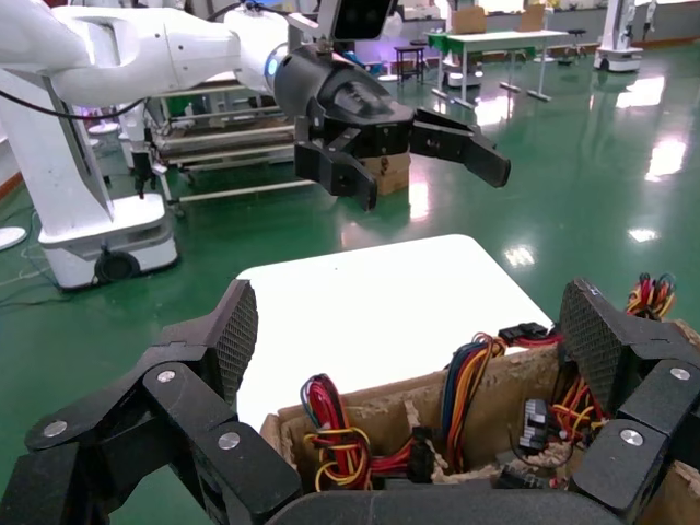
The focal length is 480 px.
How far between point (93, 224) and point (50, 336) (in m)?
0.480

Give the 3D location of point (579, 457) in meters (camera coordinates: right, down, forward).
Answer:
(0.177, 0.151, 0.356)

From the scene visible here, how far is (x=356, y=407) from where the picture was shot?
16.06 inches

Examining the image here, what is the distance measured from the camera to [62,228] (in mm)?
2028

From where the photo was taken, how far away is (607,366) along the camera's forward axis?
114 millimetres

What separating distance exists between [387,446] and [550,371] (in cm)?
16.7

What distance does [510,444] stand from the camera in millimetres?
460

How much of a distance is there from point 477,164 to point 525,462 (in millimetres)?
229

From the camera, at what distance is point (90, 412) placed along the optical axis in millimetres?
94

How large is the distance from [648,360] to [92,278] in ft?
7.841

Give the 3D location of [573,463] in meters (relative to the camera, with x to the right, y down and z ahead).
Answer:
(0.172, 0.155, 0.354)

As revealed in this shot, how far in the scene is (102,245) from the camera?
6.952 feet

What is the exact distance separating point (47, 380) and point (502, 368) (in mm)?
1746

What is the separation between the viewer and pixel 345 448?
371 mm

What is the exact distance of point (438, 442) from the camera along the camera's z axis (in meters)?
0.422

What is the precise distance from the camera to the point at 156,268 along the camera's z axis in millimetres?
2254

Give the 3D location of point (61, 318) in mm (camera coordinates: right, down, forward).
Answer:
(-1168, 230, 1990)

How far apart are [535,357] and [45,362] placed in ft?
6.100
